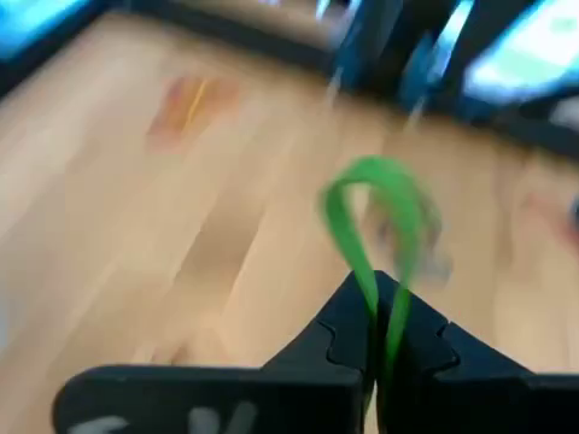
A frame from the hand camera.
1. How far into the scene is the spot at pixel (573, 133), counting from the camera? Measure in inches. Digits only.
18.9
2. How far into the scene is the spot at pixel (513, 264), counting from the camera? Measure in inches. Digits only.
14.9
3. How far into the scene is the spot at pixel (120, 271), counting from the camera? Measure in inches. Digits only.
12.9
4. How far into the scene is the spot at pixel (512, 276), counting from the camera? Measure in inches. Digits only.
14.5
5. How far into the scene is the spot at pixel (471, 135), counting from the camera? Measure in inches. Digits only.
19.0
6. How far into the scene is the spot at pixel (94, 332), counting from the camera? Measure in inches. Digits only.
11.8
